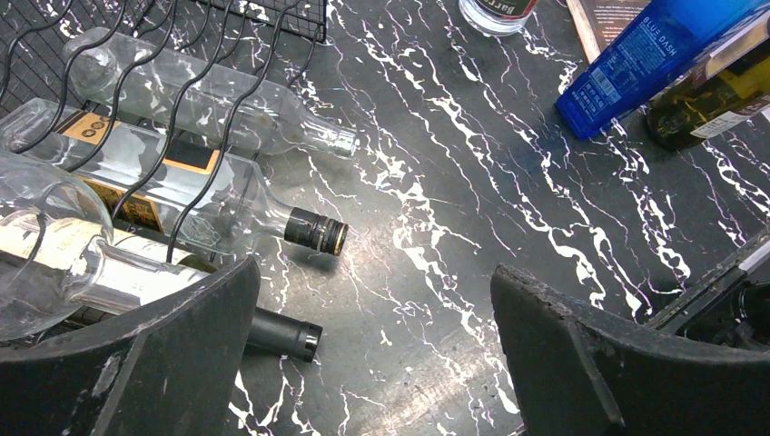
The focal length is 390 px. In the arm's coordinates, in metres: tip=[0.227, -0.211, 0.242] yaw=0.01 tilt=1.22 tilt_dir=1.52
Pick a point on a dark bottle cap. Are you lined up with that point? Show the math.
Dark bottle cap: at (313, 231)
Going straight down, the gripper lands at: (333, 322)
Gap right in the image ≈ -0.022 m
Gap up in the image ≈ 0.064 m
Image right, in the arm's axes = (cos(yaw), sin(yaw)) = (cos(0.01), sin(0.01)) = (1.000, 0.010)
Image up, in the arm's axes = (-sin(yaw), cos(yaw)) = (-0.010, 1.000)
Move = gap right · image right + gap up · image up = -0.022 · (1.000, 0.010) + 0.064 · (-0.010, 1.000) = (-0.023, 0.064) m
Goal = tip + move = (0.227, -0.211) + (-0.023, 0.064) = (0.204, -0.147) m
Distance to move = √((-0.023)² + 0.064²) = 0.068 m
Lined up (within 0.02 m)? 0.068 ≥ 0.02, so no
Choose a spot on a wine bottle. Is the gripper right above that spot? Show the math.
Wine bottle: at (239, 211)
Going straight down, the gripper lands at: (333, 322)
Gap right in the image ≈ -0.081 m
Gap up in the image ≈ 0.077 m
Image right, in the arm's axes = (cos(yaw), sin(yaw)) = (cos(0.01), sin(0.01)) = (1.000, 0.010)
Image up, in the arm's axes = (-sin(yaw), cos(yaw)) = (-0.010, 1.000)
Move = gap right · image right + gap up · image up = -0.081 · (1.000, 0.010) + 0.077 · (-0.010, 1.000) = (-0.082, 0.076) m
Goal = tip + move = (0.227, -0.211) + (-0.082, 0.076) = (0.145, -0.135) m
Distance to move = √((-0.082)² + 0.076²) = 0.112 m
Lined up (within 0.02 m)? 0.112 ≥ 0.02, so no
